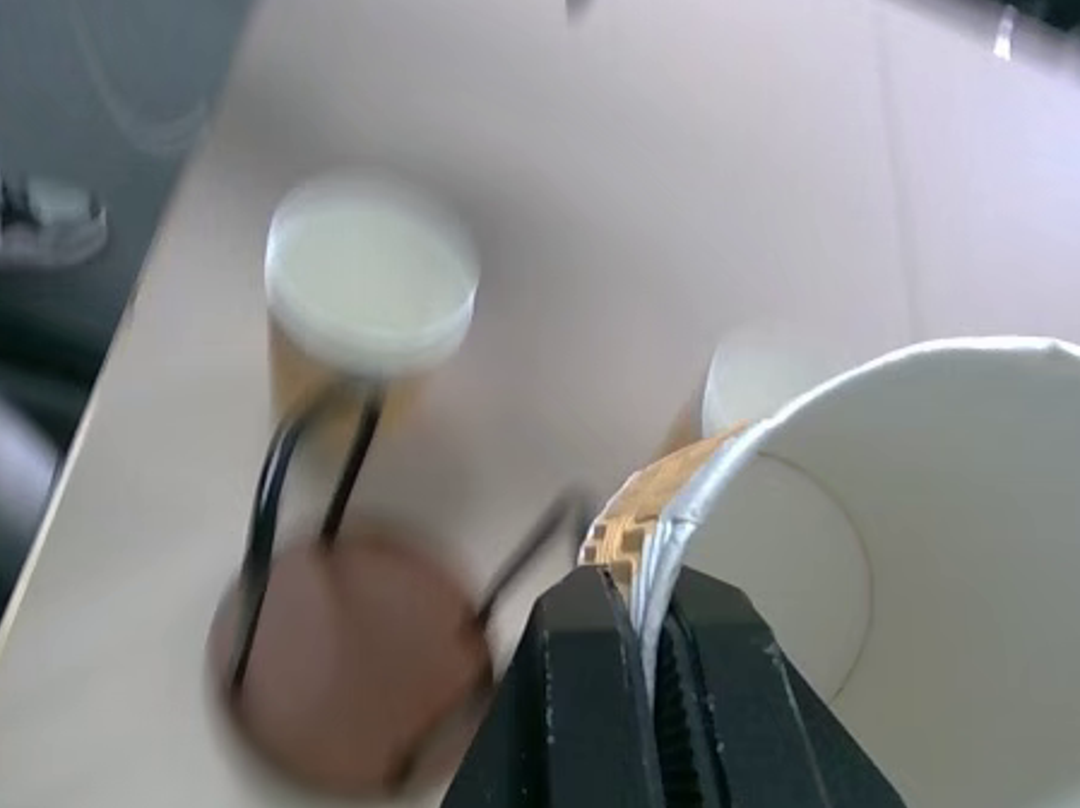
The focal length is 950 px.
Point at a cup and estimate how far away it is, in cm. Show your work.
Pixel: (369, 260)
Opposite edges: (268, 295), (475, 295)
Apparent size = 475 − 268 = 207 px
Real size ≈ 7.2 cm
Distance from the camera = focal length × real size / apparent size = 950 × 7.2 / 207 = 33.0 cm
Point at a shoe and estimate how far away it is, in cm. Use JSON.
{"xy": [20, 241], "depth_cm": 115.0}
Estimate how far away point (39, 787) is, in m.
0.30
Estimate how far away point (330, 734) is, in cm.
33.1
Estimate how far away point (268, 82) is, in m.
0.47
